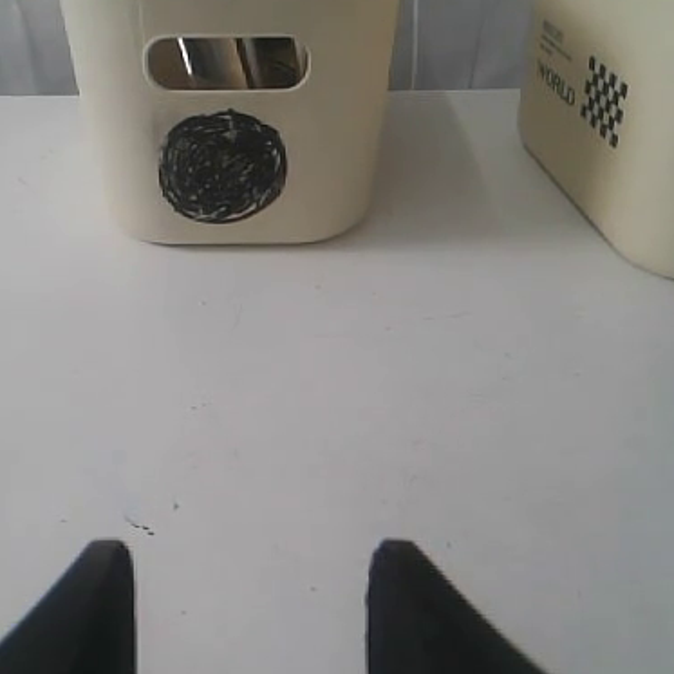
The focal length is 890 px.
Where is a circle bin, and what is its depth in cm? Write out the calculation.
Location: (203, 167)
Opposite edges: (82, 108), (383, 108)
Span in pixels = 383 - 82 = 301 px
Real span ≈ 15.6 cm
Depth = focal length × real span / span in pixels = 890 × 15.6 / 301 = 46.1 cm
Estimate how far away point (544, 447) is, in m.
0.364
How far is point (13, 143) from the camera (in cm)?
62.5
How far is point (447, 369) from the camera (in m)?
0.407
